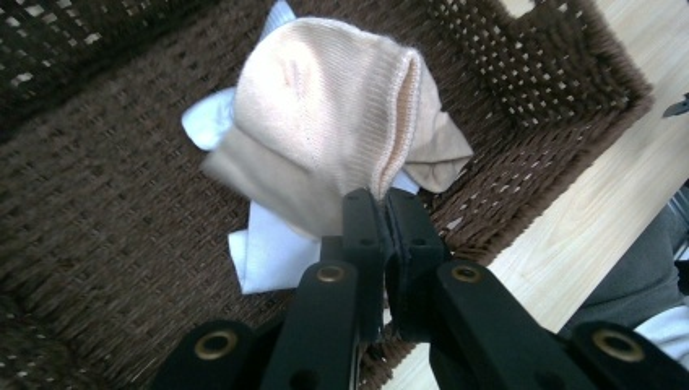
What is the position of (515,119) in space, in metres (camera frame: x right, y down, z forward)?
(0.153, -0.068, 0.315)

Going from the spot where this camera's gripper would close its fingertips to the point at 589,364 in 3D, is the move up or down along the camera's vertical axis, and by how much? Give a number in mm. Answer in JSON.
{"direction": "down", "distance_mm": 18}

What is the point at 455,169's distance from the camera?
29.6cm

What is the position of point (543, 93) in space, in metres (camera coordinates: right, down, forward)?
(0.155, -0.079, 0.273)

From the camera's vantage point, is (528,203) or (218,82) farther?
(218,82)

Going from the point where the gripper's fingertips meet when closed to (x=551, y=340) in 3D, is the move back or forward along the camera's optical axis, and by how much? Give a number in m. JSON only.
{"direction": "back", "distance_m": 0.060}

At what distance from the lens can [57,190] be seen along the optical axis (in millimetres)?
234

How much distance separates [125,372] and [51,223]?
0.370 feet

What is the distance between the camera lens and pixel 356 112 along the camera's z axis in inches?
5.03

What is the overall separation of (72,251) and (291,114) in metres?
0.197

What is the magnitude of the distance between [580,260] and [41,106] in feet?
1.552

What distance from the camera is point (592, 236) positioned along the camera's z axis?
0.358 metres

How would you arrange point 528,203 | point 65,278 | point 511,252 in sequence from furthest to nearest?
point 511,252 → point 65,278 → point 528,203

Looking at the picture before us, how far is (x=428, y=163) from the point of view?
0.283 meters

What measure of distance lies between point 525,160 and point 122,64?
0.979 ft

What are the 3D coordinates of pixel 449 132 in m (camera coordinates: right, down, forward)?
(0.084, -0.051, 0.283)

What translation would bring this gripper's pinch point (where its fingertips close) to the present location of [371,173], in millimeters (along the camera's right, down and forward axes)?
(0, -15, 11)

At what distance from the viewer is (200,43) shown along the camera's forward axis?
0.857ft

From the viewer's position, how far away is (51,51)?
0.716 ft

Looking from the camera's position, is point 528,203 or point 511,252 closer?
point 528,203

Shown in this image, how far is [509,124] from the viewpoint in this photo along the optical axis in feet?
1.059

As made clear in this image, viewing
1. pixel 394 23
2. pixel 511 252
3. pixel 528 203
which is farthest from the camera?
pixel 511 252

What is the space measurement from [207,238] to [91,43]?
15.3 cm

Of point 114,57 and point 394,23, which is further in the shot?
point 394,23

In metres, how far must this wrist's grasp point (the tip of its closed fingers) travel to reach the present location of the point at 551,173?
0.163

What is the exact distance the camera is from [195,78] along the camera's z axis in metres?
0.260

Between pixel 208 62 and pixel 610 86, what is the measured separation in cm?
27.9
